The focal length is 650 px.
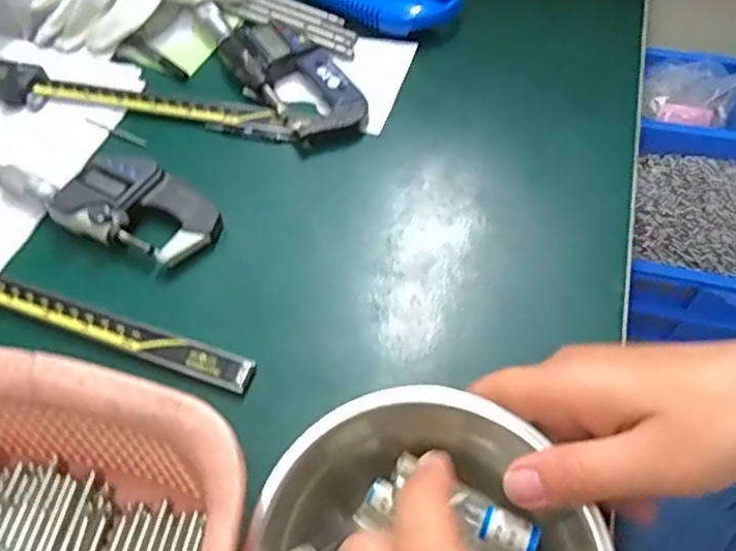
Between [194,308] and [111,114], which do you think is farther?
[111,114]

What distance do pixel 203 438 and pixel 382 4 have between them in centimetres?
31.5

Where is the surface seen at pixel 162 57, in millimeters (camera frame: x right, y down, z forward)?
(-145, -154, 448)

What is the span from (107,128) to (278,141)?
0.117m

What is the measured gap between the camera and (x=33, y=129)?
1.382ft

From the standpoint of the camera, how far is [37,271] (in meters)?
0.365

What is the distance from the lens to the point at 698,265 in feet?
3.196

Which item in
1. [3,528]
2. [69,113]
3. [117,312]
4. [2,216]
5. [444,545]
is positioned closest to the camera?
[444,545]

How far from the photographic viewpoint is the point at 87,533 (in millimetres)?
289

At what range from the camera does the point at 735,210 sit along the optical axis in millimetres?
994

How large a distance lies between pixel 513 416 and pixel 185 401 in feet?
0.423

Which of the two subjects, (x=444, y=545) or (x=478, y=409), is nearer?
(x=444, y=545)

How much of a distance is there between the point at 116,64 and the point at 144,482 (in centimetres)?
29.3

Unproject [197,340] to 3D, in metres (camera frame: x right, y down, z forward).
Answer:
(-0.089, 0.034, 0.339)

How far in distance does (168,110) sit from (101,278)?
4.93 inches

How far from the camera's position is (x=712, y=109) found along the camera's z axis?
122.4 cm

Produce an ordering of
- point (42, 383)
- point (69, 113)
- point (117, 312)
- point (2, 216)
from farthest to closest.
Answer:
point (69, 113) > point (2, 216) > point (117, 312) > point (42, 383)

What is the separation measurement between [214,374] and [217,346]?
0.017 meters

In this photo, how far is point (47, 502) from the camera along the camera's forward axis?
29.3cm

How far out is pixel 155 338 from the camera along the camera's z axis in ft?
1.114

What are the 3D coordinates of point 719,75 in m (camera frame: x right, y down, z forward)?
(0.650, -0.371, 1.213)

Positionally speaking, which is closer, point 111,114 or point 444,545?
point 444,545

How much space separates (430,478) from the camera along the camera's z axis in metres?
0.203
